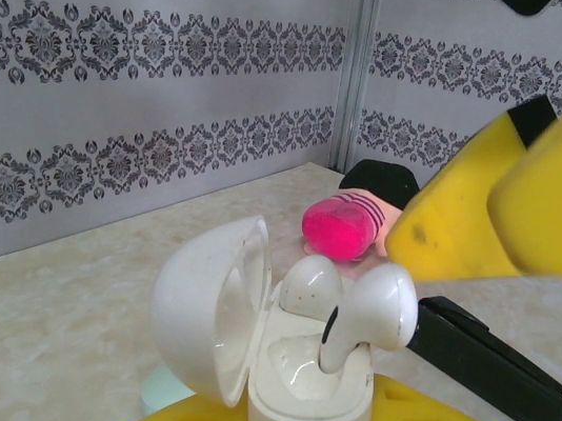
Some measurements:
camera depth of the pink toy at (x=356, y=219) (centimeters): 46.8
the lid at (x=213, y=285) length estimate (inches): 1.2
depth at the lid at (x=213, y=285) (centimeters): 6.3
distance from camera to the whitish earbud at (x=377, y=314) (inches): 2.7
